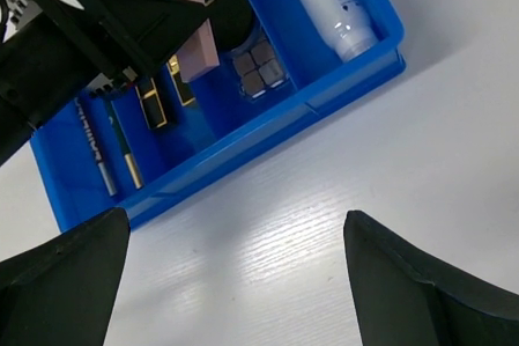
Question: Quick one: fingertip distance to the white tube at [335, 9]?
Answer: Roughly 0.282 m

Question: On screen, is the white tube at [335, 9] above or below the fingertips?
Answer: Above

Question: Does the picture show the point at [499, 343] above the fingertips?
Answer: No

